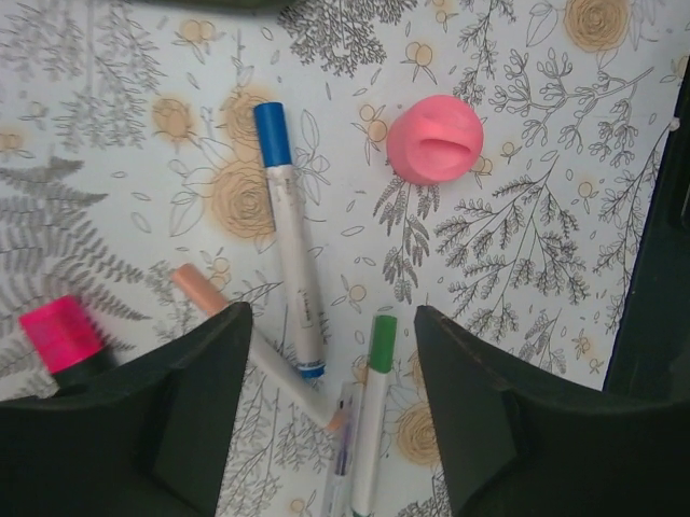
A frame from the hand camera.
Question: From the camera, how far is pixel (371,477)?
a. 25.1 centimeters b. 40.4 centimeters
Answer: a

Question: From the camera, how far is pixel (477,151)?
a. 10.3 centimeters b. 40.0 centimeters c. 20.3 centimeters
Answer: c

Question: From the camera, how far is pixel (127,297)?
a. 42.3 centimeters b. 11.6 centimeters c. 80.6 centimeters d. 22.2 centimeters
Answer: d

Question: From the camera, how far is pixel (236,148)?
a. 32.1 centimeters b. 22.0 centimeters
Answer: b

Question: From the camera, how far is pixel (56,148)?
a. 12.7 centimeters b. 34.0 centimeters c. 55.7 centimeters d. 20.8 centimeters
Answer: d

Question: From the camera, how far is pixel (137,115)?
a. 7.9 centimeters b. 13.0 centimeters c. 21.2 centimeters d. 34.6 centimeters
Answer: c

